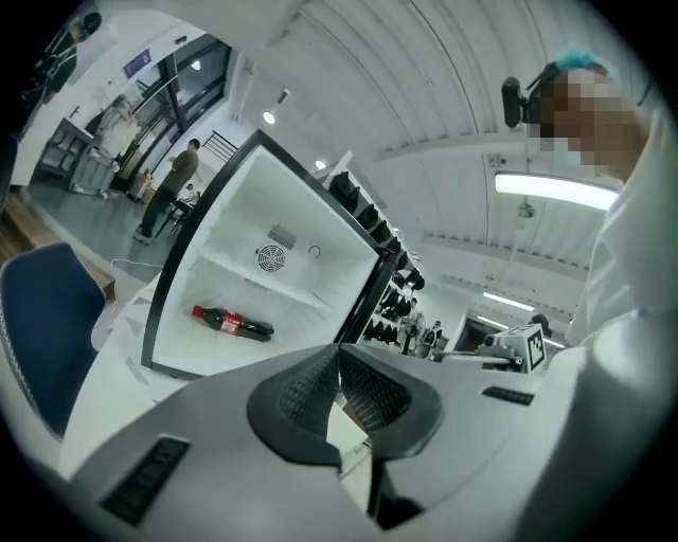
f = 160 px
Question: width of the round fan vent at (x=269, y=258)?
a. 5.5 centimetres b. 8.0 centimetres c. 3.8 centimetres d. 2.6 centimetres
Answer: b

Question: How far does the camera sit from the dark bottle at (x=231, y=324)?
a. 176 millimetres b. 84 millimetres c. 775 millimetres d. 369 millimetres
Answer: d

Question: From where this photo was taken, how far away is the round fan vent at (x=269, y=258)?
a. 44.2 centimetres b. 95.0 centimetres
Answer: a

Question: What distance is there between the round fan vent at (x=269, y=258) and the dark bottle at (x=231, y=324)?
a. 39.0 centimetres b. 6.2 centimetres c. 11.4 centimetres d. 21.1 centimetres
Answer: d

